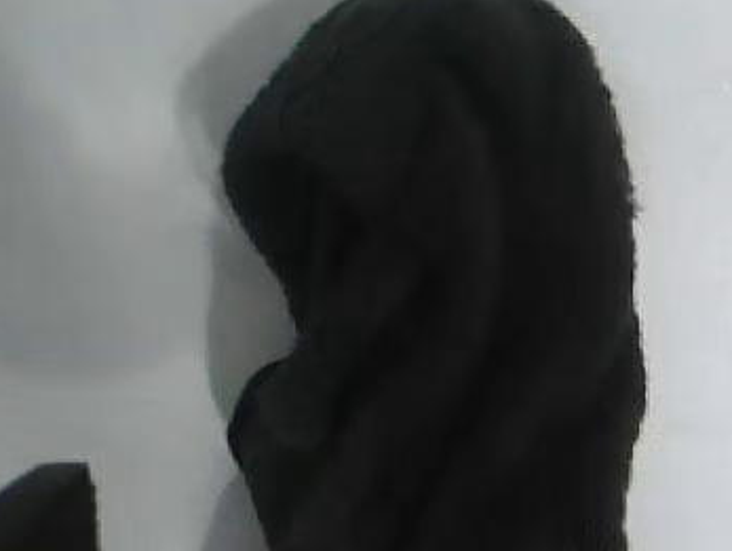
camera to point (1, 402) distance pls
18.0 centimetres
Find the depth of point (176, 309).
17.7 centimetres
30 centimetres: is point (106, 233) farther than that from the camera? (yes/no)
no
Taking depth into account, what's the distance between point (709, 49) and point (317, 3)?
6.4 centimetres
